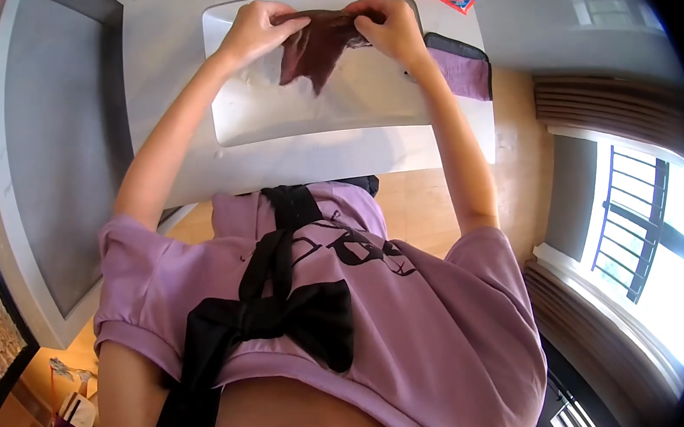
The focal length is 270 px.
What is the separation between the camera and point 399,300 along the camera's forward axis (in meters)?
0.23

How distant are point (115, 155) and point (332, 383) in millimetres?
544

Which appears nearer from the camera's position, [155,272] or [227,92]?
[155,272]

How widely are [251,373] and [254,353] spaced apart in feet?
0.06

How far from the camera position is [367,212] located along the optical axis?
1.549ft

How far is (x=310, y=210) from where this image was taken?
1.272 ft

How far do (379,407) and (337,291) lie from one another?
0.10 metres

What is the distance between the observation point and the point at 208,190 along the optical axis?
462 millimetres

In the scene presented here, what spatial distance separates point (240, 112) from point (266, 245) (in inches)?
14.34

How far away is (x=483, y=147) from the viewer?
1.819 feet

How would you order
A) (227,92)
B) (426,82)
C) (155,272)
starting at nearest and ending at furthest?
(155,272) → (426,82) → (227,92)

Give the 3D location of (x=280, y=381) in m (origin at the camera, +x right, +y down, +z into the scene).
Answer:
(-0.038, 0.113, 0.151)

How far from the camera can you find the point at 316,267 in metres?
0.24

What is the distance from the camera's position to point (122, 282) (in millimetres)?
165

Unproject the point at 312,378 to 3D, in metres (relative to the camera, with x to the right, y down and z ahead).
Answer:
(-0.016, 0.108, 0.150)

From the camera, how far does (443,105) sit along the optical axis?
0.28 m

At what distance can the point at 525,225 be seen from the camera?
1730 mm

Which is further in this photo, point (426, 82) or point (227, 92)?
point (227, 92)

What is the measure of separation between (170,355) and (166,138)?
213 millimetres

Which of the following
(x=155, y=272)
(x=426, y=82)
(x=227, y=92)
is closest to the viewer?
(x=155, y=272)

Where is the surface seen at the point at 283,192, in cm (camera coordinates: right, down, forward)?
(-9.6, -3.5, 42.9)

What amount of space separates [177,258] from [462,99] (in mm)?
588
